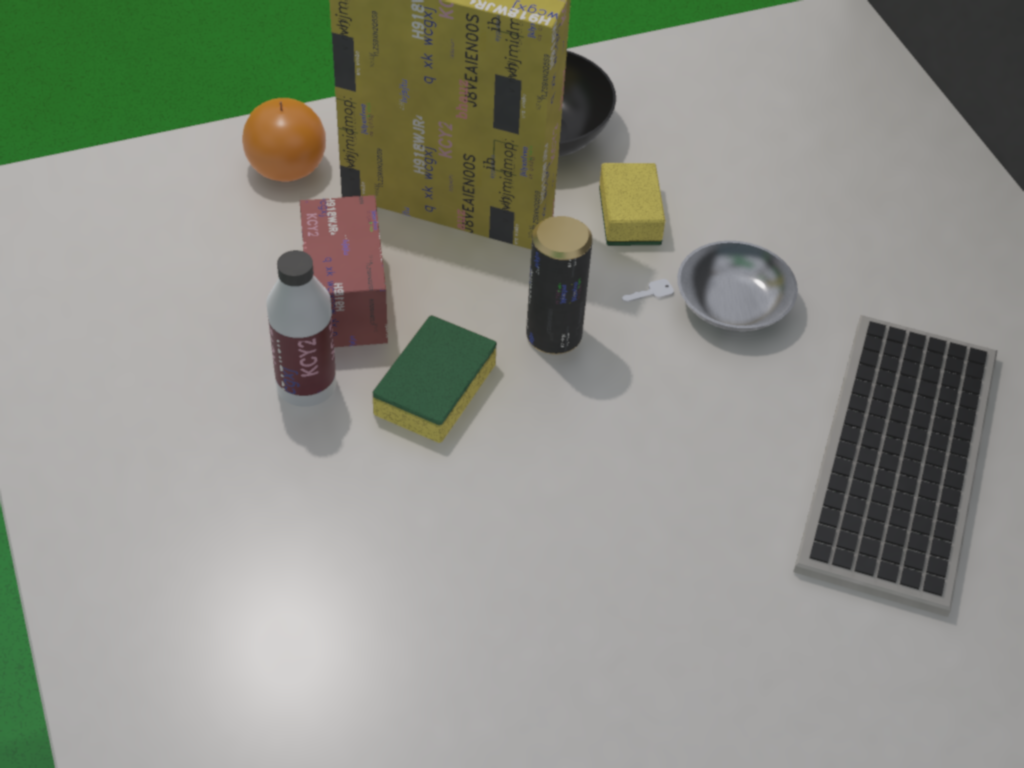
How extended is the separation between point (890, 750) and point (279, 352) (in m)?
0.603

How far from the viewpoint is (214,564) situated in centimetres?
132.6

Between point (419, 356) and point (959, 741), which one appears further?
point (419, 356)

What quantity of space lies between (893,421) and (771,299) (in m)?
0.179

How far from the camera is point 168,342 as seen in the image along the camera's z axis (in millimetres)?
1480

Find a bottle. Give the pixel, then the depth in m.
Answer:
(301, 332), 1.362 m

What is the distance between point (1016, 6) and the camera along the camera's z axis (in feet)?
5.217

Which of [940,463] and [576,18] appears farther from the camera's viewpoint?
[576,18]

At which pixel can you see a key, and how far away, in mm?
[653,290], 1541 mm

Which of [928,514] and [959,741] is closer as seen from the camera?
[959,741]

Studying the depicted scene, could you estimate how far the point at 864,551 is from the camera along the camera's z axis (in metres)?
1.339

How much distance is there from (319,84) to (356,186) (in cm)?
165.4

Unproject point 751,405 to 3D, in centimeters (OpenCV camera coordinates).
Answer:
(21.8, 2.0, 145.8)

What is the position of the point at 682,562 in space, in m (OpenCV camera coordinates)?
(0.143, 0.150, 1.345)

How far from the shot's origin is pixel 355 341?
1481mm

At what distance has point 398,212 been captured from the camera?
160.0 centimetres

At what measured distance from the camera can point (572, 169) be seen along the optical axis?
65.05 inches

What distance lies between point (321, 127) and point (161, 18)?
1.850 metres

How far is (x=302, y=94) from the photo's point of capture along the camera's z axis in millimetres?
3161
